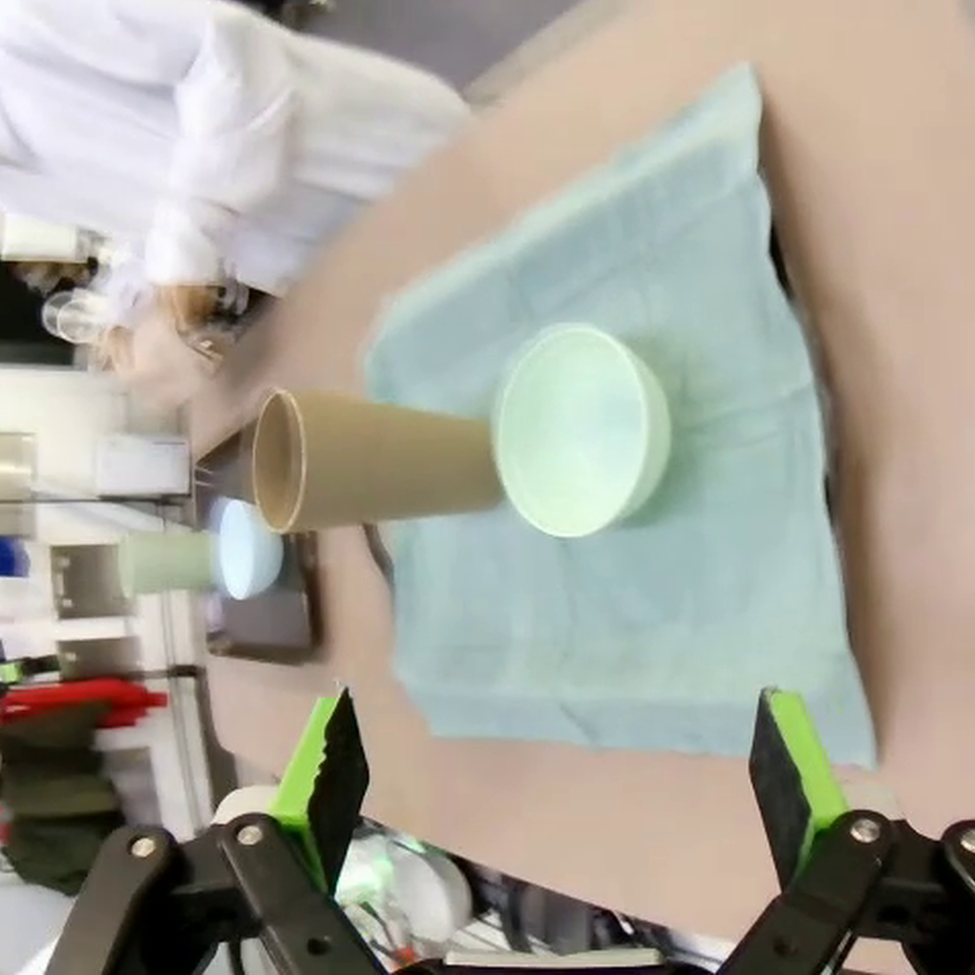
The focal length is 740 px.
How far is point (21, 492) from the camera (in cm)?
349.9
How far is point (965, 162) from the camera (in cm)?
28.0
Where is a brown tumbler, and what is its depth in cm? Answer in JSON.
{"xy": [339, 459], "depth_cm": 41.3}
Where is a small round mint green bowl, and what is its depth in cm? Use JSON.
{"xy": [580, 425], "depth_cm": 44.7}
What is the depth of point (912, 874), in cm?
8.8
